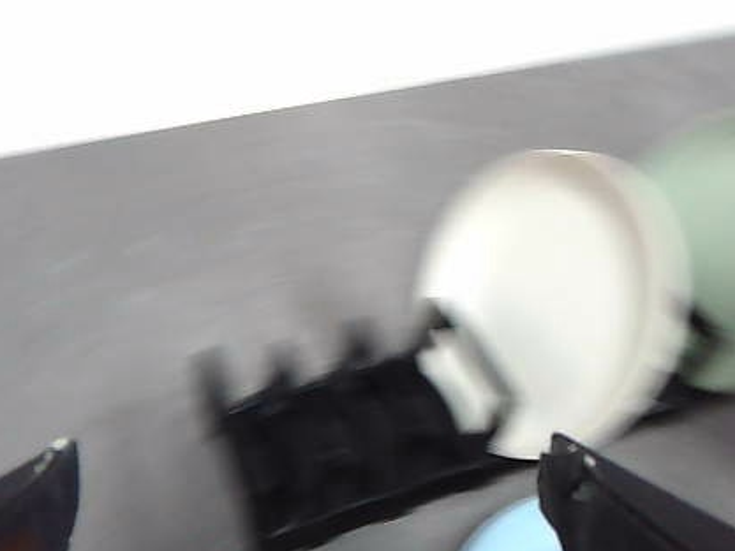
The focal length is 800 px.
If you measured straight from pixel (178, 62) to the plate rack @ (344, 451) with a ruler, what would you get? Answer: 489mm
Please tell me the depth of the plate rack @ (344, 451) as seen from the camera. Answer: 529mm
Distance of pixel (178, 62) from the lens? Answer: 831mm
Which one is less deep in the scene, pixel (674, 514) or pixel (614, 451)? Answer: pixel (674, 514)
